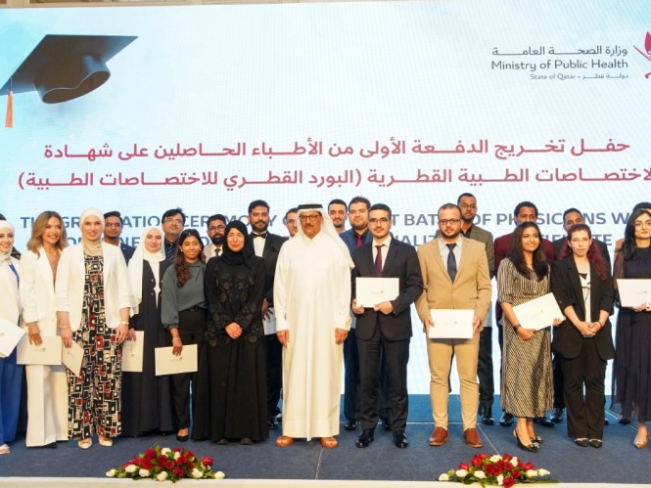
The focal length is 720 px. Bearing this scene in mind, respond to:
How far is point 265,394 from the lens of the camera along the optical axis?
4.13 meters

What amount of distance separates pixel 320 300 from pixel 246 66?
2834 millimetres

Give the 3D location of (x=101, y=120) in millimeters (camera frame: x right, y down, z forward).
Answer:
(-1905, -1050, 6221)

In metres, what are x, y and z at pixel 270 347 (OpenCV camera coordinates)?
(-0.35, 0.66, 4.62)

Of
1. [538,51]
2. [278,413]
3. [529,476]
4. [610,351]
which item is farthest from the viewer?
[538,51]

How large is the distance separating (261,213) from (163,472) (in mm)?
1931

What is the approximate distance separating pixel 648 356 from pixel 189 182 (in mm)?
3842

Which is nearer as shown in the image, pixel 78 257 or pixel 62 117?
pixel 78 257

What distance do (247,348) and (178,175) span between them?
2.45 m

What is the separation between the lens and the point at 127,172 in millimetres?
6142

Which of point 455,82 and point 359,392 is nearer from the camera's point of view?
point 359,392

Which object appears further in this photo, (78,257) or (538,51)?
(538,51)

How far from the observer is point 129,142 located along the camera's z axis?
6.17m

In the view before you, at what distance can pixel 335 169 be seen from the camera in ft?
19.8

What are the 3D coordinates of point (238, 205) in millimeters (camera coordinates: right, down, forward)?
(-727, -320, 6074)

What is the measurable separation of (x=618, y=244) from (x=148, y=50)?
163 inches

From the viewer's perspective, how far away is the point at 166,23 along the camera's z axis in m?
6.22

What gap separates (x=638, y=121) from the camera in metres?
5.86

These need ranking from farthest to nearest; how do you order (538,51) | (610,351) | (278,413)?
(538,51) → (278,413) → (610,351)

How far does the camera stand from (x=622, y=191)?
19.1 ft

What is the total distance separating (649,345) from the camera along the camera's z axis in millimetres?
3854

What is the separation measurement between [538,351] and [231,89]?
11.6 ft

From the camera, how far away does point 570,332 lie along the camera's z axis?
3.92 metres
